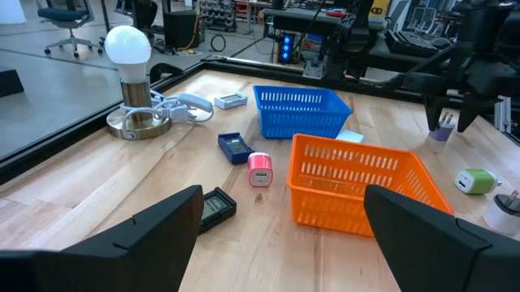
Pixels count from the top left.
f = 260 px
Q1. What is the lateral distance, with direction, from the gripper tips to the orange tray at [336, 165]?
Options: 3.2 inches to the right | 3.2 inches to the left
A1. 3.2 inches to the right

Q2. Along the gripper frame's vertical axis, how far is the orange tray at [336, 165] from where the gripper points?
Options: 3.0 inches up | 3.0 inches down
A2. 3.0 inches down

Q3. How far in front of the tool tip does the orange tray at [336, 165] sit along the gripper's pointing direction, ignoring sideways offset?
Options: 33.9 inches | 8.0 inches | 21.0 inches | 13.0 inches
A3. 8.0 inches

